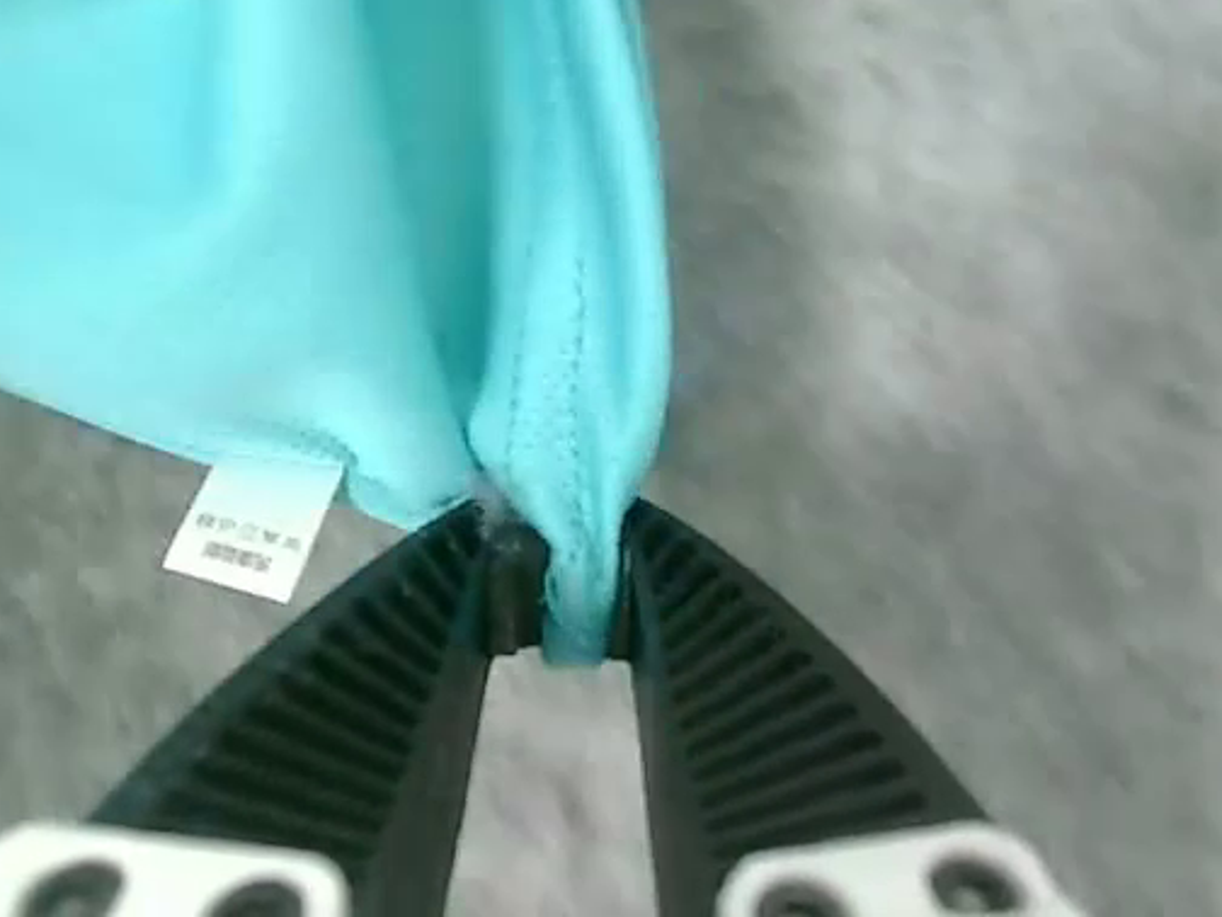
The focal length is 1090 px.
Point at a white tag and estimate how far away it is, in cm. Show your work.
Location: (253, 534)
Opposite edges: (198, 495), (314, 544)
Apparent size = √((314 - 198)² + (544 - 495)²) = 126 px
Physical size ≈ 1.8 cm
Depth = focal length × physical size / apparent size = 1090 × 1.8 / 126 = 15.6 cm
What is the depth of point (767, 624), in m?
0.106
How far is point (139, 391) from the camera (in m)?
0.141
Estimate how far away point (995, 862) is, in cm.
7.6
